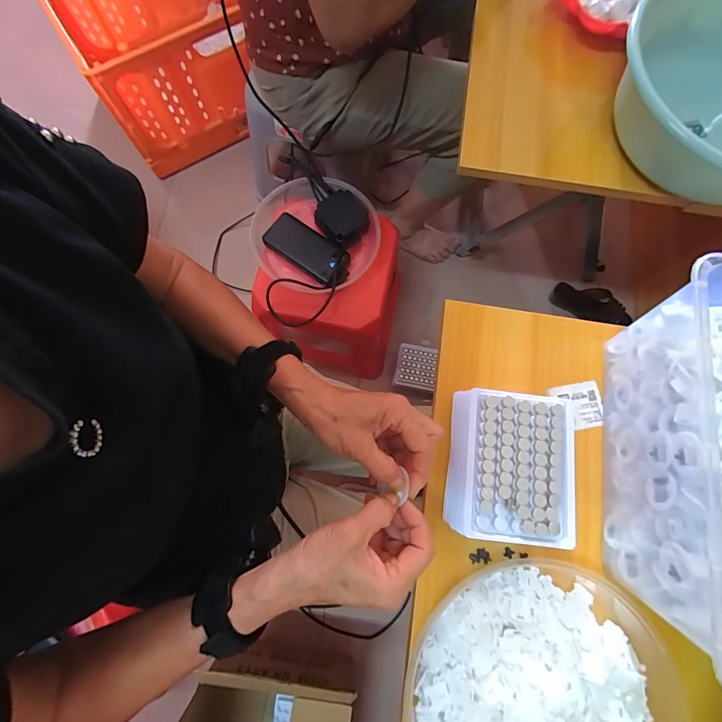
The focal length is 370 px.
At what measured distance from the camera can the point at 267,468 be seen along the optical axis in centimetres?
34.0

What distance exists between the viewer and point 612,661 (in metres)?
0.332

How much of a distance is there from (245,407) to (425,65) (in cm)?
61.5

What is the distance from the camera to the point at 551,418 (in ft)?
1.119

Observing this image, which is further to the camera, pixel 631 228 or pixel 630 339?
pixel 631 228

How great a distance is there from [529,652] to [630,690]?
0.097m

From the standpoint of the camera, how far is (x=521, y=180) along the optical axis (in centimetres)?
48.0

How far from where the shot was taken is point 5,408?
16.5cm

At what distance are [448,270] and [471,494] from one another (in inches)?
30.27

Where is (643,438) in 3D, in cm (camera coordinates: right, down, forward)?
(25.7, 7.1, 33.4)

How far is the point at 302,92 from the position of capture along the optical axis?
57.3 centimetres

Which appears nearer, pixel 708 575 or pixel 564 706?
pixel 708 575

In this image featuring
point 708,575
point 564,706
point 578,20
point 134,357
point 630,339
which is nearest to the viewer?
point 134,357

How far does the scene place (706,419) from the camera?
0.284 metres

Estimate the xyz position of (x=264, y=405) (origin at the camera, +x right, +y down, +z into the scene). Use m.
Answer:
(-0.087, 0.041, 0.332)

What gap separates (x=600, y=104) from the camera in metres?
0.544

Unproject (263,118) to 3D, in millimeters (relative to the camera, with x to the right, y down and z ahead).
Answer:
(-195, -484, 731)

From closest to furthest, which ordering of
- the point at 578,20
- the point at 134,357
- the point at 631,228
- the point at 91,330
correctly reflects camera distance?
the point at 91,330 → the point at 134,357 → the point at 578,20 → the point at 631,228

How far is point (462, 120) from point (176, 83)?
0.623 m

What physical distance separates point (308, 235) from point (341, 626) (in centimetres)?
80.5

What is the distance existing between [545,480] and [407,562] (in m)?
0.151

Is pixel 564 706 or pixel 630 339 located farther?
pixel 630 339

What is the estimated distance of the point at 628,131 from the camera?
525mm
